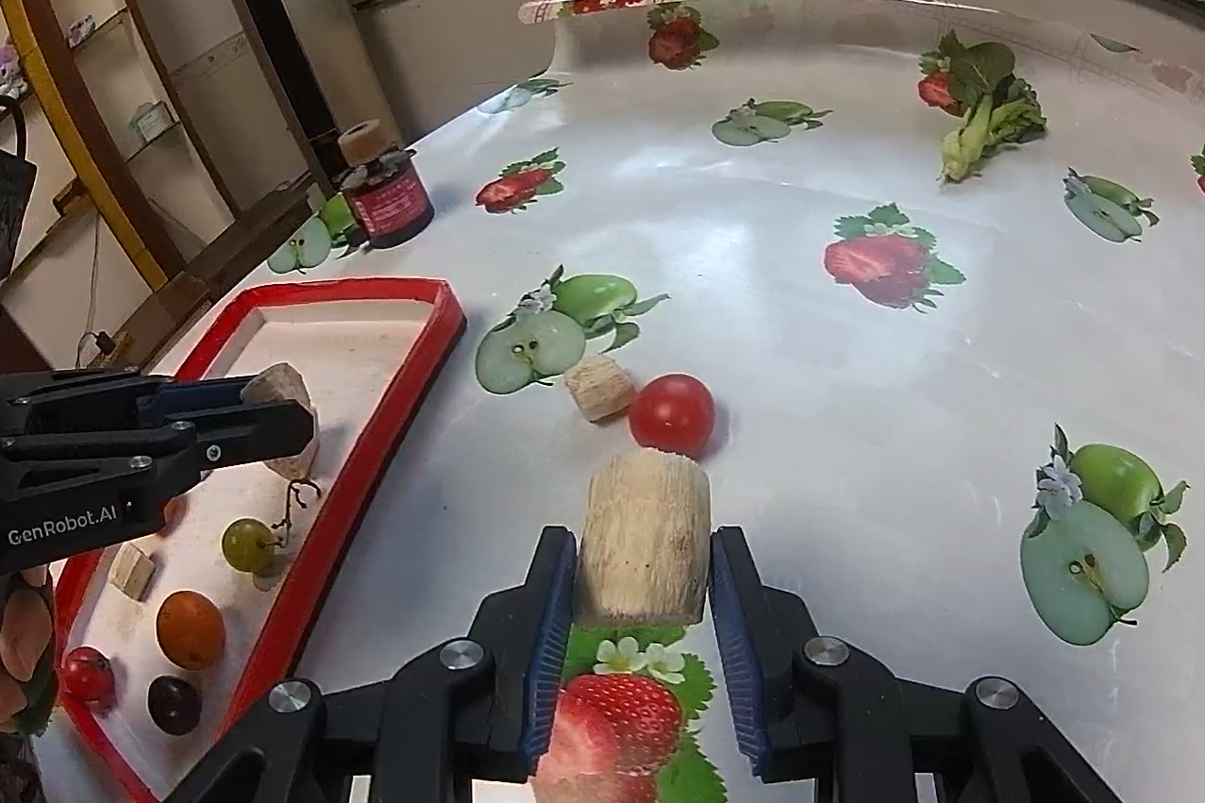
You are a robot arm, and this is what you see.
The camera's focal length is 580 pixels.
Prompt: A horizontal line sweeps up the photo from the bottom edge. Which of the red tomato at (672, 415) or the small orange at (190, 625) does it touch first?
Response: the small orange

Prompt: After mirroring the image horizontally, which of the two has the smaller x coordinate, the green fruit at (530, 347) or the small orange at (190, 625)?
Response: the green fruit

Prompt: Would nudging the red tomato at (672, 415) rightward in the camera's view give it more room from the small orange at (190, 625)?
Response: yes

